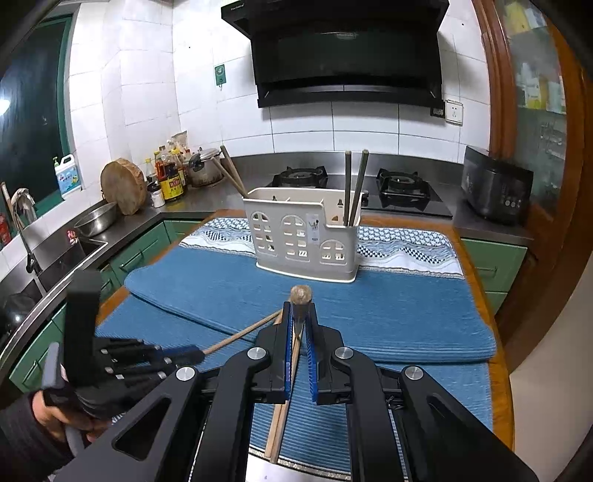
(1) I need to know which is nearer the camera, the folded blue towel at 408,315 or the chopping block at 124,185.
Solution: The folded blue towel.
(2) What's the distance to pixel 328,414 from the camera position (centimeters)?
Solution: Approximately 20.6 cm.
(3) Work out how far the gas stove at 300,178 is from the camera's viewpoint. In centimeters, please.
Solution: Approximately 89.3 cm.
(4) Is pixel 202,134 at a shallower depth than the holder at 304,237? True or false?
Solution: False.
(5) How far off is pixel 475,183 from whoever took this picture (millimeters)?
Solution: Approximately 603 mm.
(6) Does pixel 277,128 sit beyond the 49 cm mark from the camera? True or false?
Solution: True.
